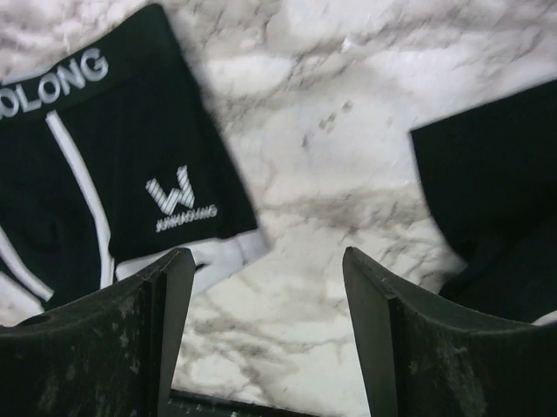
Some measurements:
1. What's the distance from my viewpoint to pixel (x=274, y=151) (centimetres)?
Approximately 23.8 centimetres.
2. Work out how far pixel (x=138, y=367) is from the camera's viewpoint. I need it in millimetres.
Estimated at 92 millimetres.
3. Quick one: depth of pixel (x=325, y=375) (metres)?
The depth is 0.297 metres.
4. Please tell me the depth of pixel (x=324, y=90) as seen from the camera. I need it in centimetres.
21.9 centimetres from the camera.
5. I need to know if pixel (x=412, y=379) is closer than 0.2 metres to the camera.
yep
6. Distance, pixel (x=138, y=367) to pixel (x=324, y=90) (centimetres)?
Roughly 18.7 centimetres.
